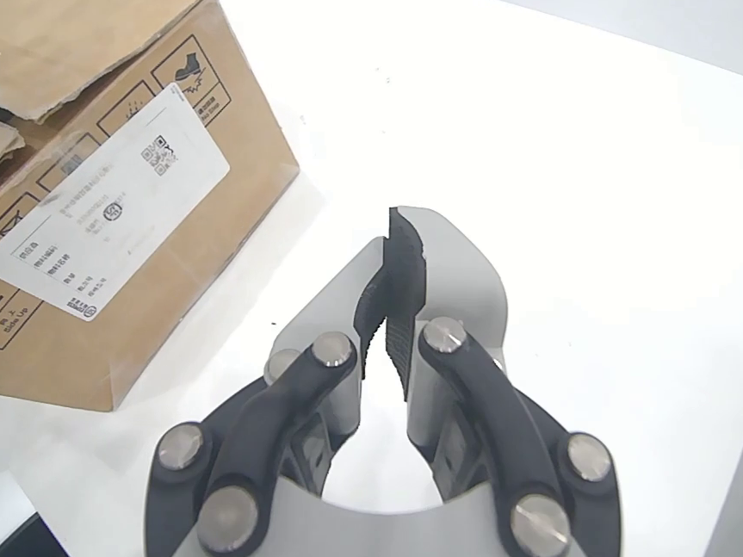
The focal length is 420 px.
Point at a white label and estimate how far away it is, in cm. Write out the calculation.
Pixel: (96, 228)
Opposite edges: (31, 293), (202, 123)
Size in the image = √((202 - 31)² + (293 - 123)²) = 241 px
True size ≈ 12.9 cm
Depth = focal length · true size / size in the image = 420 · 12.9 / 241 = 22.5 cm
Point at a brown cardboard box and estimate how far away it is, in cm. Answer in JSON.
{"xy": [66, 42], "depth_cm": 21.8}
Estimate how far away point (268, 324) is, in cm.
30.8
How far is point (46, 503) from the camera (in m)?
0.27
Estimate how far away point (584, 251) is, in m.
0.30
